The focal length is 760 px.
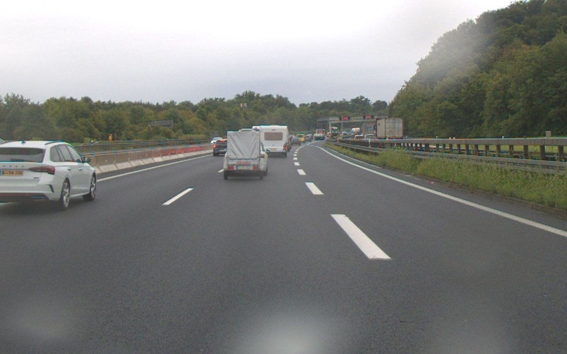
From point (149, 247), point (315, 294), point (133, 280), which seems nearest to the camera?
point (315, 294)

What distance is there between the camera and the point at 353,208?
17.4 metres

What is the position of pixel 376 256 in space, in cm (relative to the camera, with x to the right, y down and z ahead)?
(124, 101, 1026)

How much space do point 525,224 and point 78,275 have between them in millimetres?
8958

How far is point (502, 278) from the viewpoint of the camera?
8.61 metres

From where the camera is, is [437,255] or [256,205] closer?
[437,255]

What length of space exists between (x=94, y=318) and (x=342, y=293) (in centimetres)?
256

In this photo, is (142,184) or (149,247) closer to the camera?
(149,247)

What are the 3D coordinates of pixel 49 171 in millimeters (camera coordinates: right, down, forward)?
(-4709, -97, 15365)

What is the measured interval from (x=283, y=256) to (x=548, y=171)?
11.5 metres

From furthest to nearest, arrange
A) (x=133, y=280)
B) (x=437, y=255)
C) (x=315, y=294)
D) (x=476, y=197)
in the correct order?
(x=476, y=197), (x=437, y=255), (x=133, y=280), (x=315, y=294)

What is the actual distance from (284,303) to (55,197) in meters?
9.88

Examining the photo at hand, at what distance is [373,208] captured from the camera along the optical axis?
1735cm

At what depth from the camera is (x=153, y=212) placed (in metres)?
16.3

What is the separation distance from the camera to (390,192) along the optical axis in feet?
75.7

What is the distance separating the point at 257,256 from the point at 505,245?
12.6 ft

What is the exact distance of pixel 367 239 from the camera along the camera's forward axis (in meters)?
12.0

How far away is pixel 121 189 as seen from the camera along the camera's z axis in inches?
925

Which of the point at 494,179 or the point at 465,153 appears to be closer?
the point at 494,179

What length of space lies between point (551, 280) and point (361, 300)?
2.38 metres

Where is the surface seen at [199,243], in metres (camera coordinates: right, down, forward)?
(-1.23, 0.92, 11.21)

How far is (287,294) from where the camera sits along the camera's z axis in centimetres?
767

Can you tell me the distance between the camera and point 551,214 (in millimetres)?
16389
